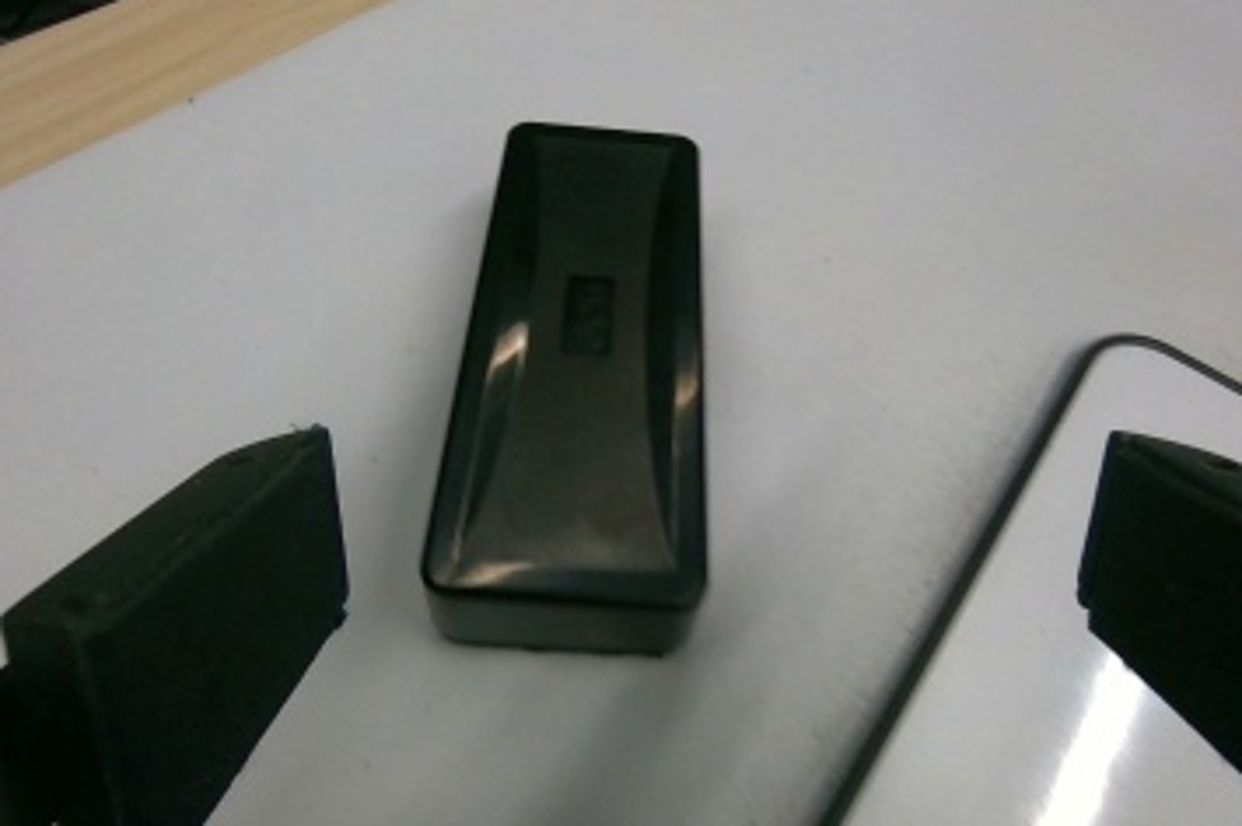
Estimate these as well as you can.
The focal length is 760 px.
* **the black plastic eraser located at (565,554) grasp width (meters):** 0.047
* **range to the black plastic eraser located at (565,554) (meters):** 0.131
